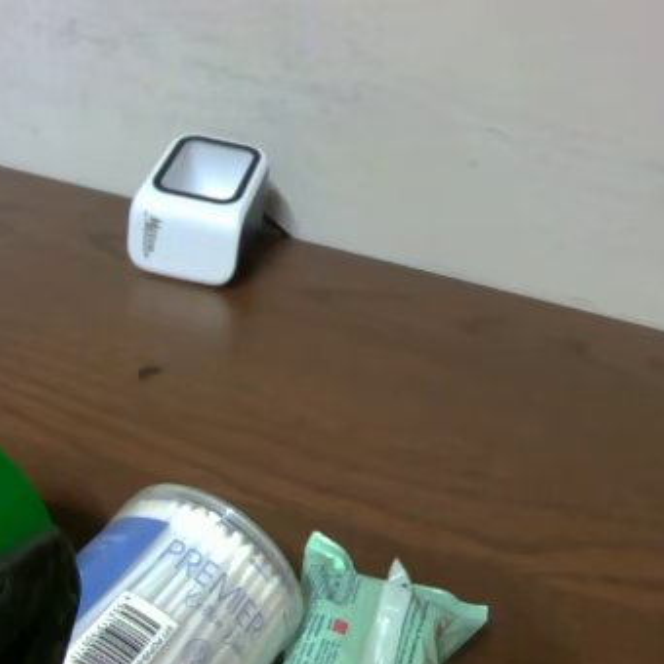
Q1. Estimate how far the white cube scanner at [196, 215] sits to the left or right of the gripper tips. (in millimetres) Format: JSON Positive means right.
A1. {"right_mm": -147}

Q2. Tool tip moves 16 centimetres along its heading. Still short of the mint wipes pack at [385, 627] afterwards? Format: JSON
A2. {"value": false}

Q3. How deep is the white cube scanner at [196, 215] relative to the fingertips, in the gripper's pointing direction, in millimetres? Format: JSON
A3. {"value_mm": 413}

